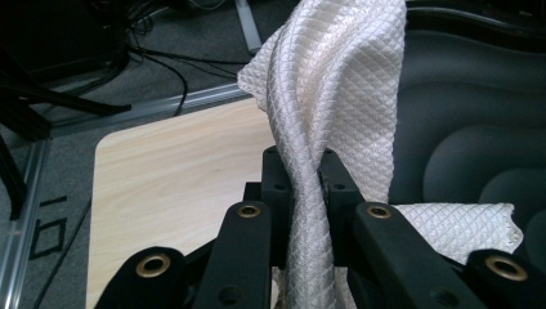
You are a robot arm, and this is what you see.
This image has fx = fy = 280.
Point (116, 173) is at a depth of 35.7 centimeters.
Of point (67, 193) and point (58, 76), the more remote from the camera is point (58, 76).
The depth of point (310, 225) is 8.0 centimeters.
Checking point (244, 17) against point (395, 268), the farther from the camera turns out to be point (244, 17).
Point (395, 268) and point (177, 50) sit about 154.9 centimeters from each other.
Point (177, 50) appears at a camera distance of 141.0 centimeters.
Between point (116, 173) and point (244, 17), the distance is 133.2 centimeters.
